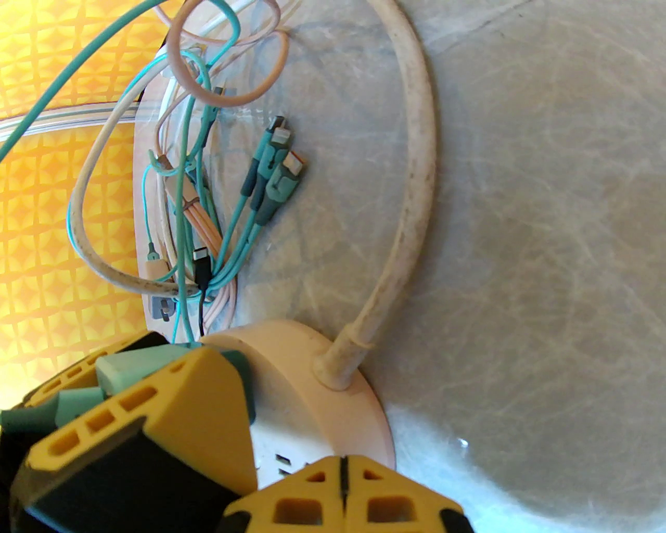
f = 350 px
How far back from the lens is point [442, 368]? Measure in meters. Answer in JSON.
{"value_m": 0.091}

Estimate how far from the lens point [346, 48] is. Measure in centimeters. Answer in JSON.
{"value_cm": 9.8}

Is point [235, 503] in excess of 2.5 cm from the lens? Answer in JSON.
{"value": true}

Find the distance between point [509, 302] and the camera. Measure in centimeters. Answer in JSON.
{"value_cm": 7.4}

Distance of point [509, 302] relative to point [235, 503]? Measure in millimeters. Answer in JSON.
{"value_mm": 76}

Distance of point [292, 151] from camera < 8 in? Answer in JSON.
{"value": true}

